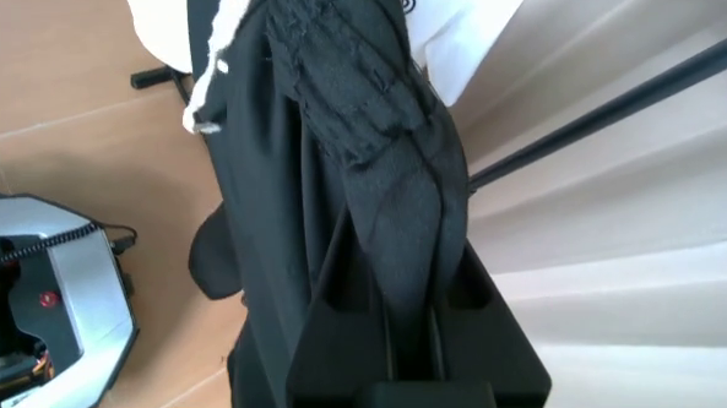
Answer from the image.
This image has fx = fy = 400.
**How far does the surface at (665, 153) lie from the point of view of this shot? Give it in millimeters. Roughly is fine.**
535 mm

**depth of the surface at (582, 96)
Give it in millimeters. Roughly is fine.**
595 mm

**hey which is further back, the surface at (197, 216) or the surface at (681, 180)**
the surface at (197, 216)

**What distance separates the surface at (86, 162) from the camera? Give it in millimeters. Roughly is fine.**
1072 mm

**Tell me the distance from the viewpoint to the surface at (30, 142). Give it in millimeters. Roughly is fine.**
1029 mm

